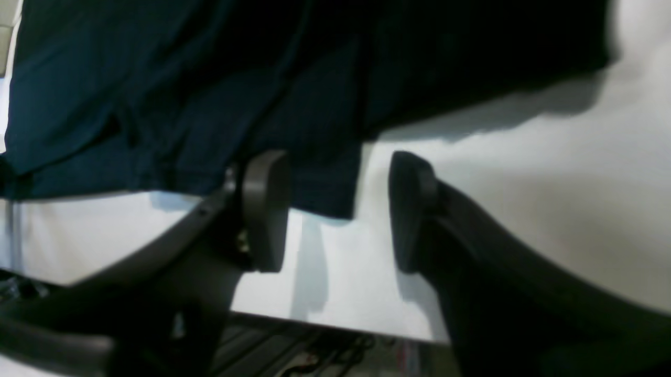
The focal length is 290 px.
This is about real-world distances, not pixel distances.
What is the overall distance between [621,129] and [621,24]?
3.6cm

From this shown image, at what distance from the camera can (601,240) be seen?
0.098 meters

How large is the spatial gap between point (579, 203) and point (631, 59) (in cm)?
5.1

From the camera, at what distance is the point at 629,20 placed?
0.095 metres

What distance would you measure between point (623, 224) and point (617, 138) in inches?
1.15

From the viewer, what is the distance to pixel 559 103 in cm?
10.4

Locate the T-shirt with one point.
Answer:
(158,105)

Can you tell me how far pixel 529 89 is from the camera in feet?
0.354

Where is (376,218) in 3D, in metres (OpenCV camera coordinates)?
(0.019, 0.014, 0.137)

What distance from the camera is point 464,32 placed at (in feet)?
0.379

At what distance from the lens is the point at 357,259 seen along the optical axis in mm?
141

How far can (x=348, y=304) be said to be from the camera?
144 millimetres

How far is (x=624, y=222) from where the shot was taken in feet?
0.312

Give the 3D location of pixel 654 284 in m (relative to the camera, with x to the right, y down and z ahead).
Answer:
(0.104, 0.031, 0.091)

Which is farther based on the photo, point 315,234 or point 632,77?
point 315,234

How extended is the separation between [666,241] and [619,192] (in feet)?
0.064

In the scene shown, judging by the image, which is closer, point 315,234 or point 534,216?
point 534,216
